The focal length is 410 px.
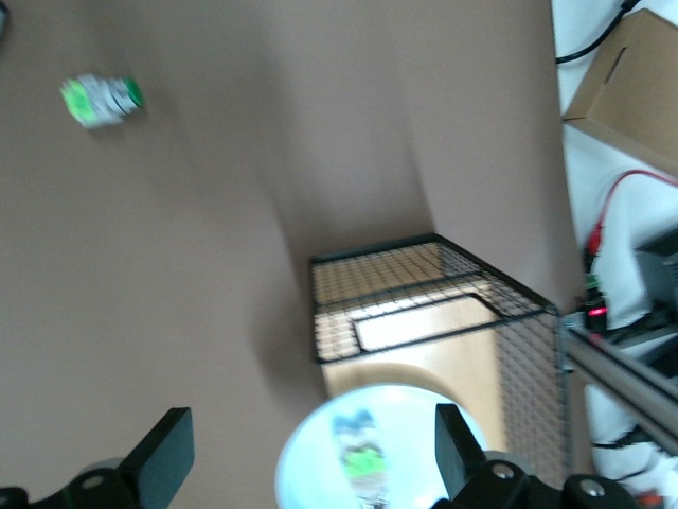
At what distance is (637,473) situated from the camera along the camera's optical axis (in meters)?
0.608

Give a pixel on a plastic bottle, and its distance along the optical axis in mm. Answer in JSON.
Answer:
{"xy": [360, 459], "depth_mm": 348}

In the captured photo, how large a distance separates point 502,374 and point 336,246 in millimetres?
227

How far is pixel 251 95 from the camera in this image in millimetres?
438

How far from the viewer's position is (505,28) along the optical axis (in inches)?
17.38

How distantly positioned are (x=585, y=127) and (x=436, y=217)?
0.641 feet

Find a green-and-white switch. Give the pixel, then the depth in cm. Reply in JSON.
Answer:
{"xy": [102, 100], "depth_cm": 40.2}

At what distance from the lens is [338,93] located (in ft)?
1.460

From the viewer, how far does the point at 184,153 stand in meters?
0.447

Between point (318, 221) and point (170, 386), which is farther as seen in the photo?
point (170, 386)

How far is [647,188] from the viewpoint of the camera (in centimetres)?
50.8

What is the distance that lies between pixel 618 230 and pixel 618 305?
10.3cm

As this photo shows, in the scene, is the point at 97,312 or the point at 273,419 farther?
the point at 273,419

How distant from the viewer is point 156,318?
490 mm

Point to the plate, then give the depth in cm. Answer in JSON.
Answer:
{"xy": [319, 461], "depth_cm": 34.7}

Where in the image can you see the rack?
(446,308)

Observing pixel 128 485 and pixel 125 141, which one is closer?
pixel 128 485

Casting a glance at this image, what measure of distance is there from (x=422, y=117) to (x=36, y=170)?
424 mm

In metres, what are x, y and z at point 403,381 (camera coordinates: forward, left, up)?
(0.358, -0.053, -0.107)

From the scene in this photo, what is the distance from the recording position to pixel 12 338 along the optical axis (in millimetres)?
482

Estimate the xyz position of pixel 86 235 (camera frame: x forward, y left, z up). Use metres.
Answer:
(0.460, 0.289, 0.026)
